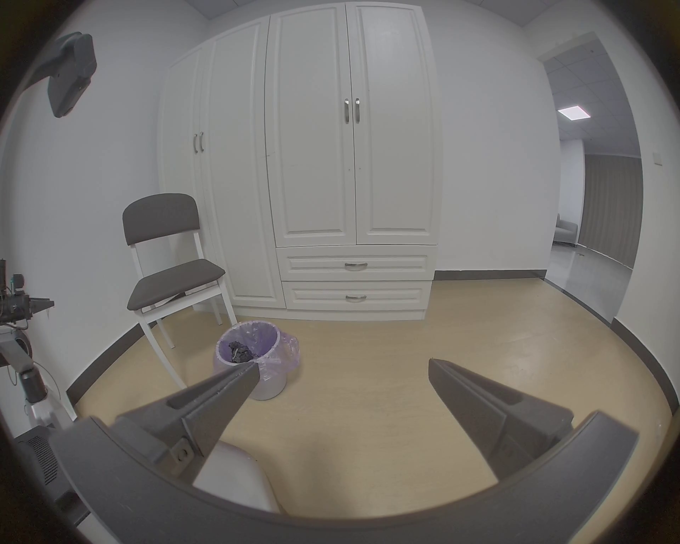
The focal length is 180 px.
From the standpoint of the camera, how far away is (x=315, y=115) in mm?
643

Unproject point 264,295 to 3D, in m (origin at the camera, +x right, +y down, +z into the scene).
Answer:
(-0.435, 0.132, 1.010)

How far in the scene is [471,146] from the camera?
40.97 inches

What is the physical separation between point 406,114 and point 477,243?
1220mm

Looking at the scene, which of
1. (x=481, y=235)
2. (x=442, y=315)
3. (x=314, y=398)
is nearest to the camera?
(x=314, y=398)

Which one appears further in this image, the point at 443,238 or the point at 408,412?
the point at 443,238

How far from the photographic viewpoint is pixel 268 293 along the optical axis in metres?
1.001

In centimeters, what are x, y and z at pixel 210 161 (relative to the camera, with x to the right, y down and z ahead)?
(-67.1, -57.2, 73.2)

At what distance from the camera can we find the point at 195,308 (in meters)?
1.134

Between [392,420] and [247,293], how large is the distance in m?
0.968

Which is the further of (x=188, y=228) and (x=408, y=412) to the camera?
(x=188, y=228)

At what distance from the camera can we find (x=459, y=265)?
1.427 m

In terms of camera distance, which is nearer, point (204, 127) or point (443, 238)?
point (204, 127)

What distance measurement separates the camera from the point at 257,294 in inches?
39.92

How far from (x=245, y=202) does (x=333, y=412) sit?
0.980 metres

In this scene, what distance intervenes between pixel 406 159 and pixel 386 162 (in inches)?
3.50

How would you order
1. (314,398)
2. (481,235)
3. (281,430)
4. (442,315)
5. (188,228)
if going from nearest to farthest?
(281,430) < (314,398) < (188,228) < (442,315) < (481,235)

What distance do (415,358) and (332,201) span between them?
0.800m

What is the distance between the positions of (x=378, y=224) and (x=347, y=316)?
531 mm

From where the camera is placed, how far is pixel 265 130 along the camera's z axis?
0.673 meters

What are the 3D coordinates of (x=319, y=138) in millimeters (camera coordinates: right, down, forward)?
(-90, -580, 683)

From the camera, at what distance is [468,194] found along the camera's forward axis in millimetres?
1194

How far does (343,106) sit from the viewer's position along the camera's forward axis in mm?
621
